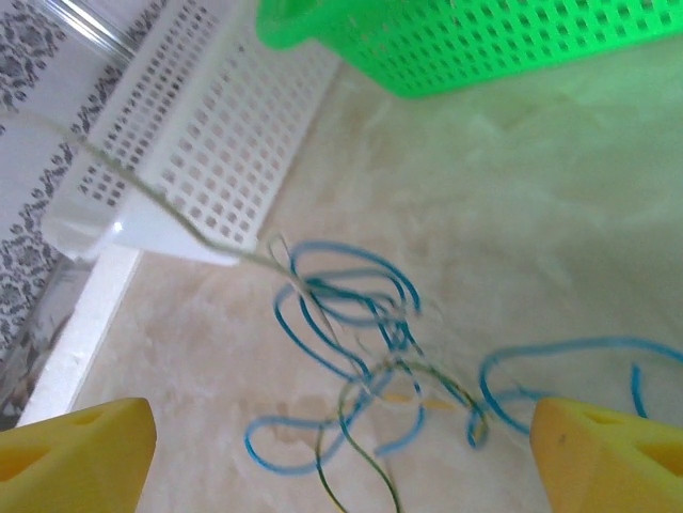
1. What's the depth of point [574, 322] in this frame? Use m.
roughly 0.154 metres
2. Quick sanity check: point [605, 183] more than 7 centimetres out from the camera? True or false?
true
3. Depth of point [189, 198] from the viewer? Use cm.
roughly 26.2 centimetres
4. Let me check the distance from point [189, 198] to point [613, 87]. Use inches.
roughly 9.1 inches
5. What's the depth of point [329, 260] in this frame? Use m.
roughly 0.262 metres
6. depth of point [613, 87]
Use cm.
roughly 18.3 centimetres
